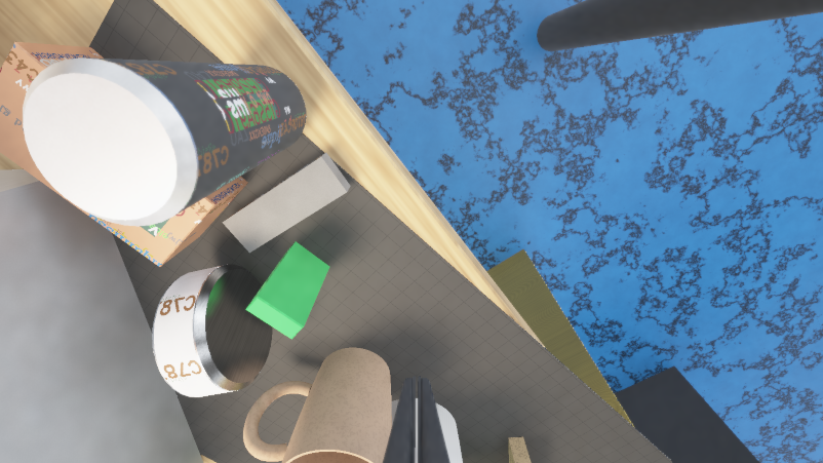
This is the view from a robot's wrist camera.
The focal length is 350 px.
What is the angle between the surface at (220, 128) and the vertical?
0 deg.
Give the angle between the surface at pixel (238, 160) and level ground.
90 deg.
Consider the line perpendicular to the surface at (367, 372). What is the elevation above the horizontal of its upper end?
5 deg.
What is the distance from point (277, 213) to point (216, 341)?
8.8 centimetres.
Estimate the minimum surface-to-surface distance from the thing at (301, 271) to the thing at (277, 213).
1.3 centimetres.
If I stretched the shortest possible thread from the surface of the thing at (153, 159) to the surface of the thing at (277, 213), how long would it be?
1.6 centimetres.
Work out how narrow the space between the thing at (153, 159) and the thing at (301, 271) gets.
6.9 centimetres.
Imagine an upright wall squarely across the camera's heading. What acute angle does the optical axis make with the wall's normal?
65 deg.
